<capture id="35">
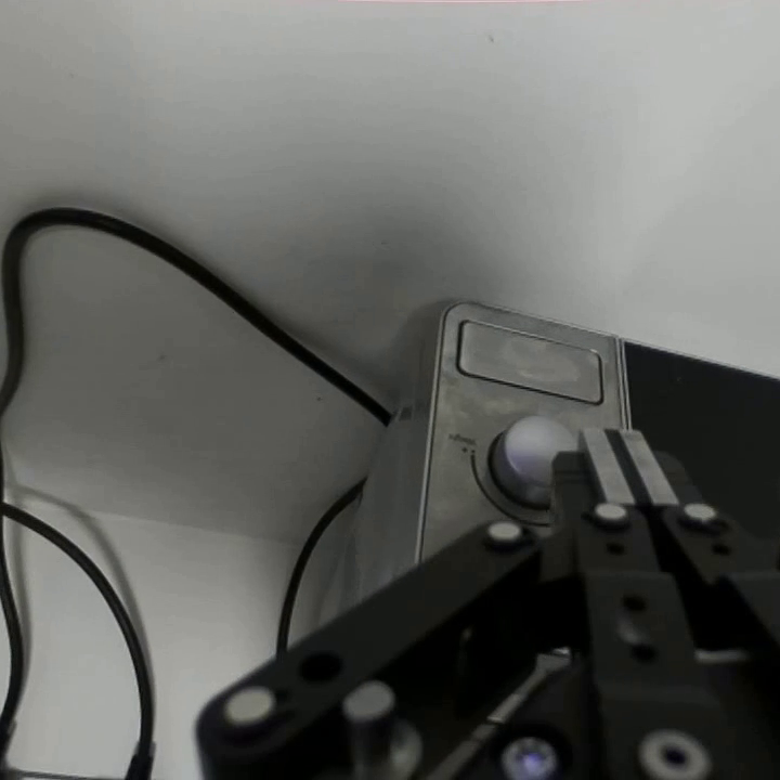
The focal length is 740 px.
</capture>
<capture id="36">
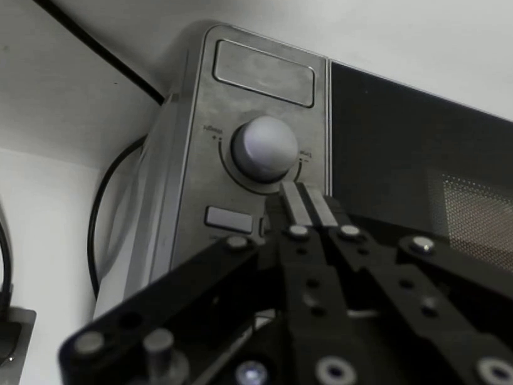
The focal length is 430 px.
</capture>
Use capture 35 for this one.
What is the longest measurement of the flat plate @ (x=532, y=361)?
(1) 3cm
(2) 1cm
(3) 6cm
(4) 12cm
(3)
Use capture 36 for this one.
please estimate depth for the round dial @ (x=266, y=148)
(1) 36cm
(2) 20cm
(2)
